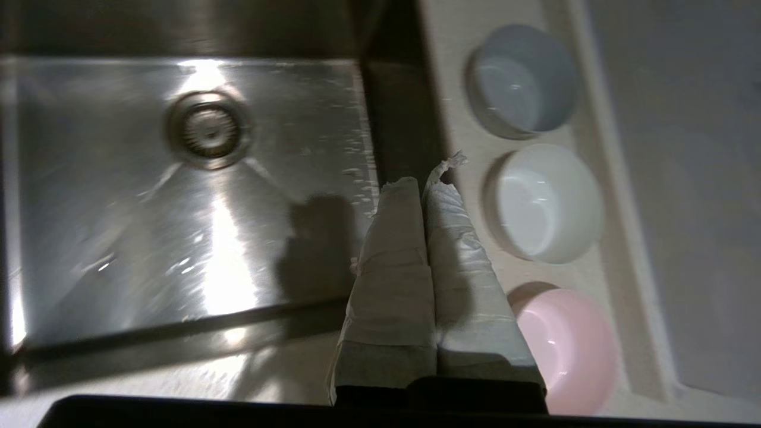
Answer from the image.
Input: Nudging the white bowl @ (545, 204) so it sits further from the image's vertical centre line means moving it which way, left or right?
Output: Right
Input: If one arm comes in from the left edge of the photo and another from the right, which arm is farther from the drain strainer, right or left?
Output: Right
